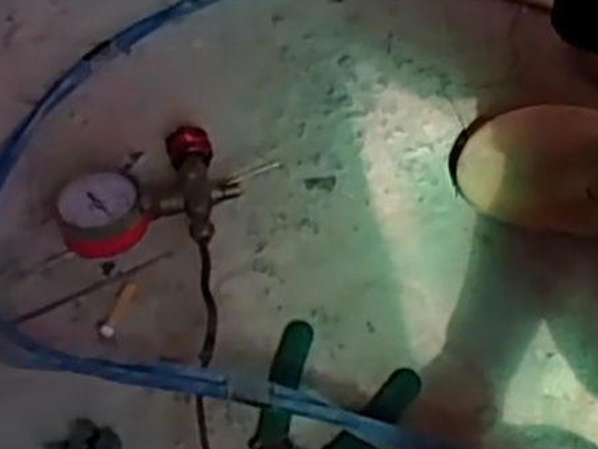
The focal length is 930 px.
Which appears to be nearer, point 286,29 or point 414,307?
point 414,307

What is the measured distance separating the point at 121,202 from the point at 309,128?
0.531 ft

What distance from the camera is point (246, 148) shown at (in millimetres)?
726

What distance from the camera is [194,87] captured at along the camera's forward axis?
2.458 ft

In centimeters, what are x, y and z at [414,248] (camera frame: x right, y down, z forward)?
(8.5, 1.8, 67.3)

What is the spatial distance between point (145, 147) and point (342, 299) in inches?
7.86

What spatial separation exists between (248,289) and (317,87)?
0.182 metres

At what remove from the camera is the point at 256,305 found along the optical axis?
66.0cm

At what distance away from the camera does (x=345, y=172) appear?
70.7 centimetres

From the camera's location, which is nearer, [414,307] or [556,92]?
[414,307]

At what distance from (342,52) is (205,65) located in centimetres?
11.0

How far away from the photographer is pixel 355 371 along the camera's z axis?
24.66 inches

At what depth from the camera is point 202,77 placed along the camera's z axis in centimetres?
75.4

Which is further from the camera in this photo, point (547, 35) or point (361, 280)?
point (547, 35)

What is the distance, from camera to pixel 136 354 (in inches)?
25.70

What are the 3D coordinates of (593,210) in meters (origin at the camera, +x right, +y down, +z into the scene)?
(0.199, -0.009, 0.606)

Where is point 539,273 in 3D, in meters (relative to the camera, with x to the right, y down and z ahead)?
(0.170, 0.035, 0.642)

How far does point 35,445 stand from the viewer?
63.1cm

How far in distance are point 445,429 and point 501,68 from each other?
305mm

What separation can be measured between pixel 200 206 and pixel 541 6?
0.342 meters

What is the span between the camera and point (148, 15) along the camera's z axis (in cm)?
78.5
